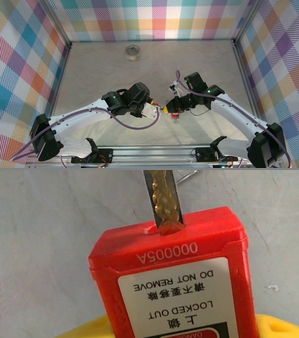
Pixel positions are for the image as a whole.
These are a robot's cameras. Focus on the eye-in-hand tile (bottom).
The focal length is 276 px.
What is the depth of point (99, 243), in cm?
7.1
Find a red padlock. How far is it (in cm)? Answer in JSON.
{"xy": [182, 297], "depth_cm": 6.7}
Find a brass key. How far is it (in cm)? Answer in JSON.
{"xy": [162, 195], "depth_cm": 6.6}
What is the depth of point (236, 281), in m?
0.067
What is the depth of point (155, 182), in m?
0.065
